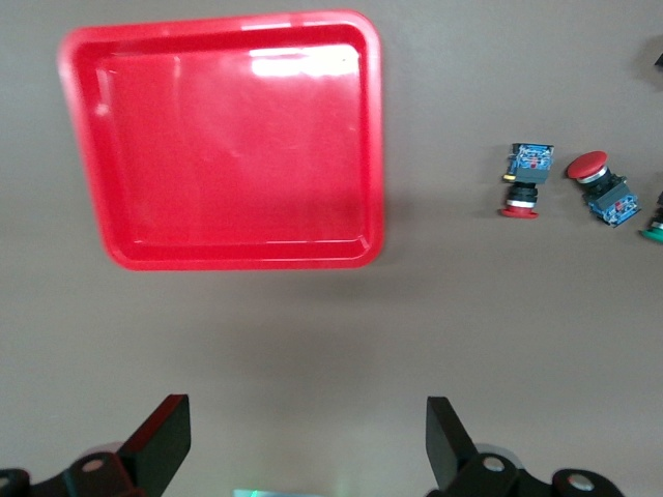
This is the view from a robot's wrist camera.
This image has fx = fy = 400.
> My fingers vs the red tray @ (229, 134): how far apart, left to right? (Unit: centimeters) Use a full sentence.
The lateral move that lines the hand up with the red tray @ (229, 134) is 10.9 cm to the left.
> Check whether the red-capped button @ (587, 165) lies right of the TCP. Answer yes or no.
Yes.
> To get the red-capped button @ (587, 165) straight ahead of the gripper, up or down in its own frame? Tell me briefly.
Shift up.
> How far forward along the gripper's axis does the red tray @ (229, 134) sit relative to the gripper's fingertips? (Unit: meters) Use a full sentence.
The along-axis distance from the fingertips to the red tray @ (229, 134) works out to 0.304 m.
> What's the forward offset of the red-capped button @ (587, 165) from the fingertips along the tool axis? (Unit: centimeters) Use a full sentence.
Along the tool axis, the red-capped button @ (587, 165) sits beyond the tool tip by 26.6 cm.
